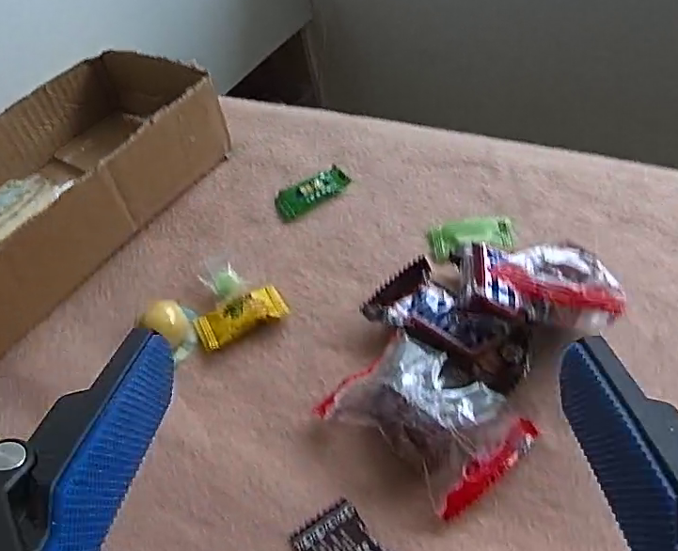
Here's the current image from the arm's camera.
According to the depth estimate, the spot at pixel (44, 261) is 30.9 cm from the camera.
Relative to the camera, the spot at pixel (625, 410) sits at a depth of 8.7 cm.
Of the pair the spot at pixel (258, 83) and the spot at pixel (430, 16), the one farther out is the spot at pixel (258, 83).
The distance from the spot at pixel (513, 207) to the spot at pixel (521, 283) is 11.2 cm.
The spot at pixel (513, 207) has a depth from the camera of 31.9 cm.
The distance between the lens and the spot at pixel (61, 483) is 7.4 cm.
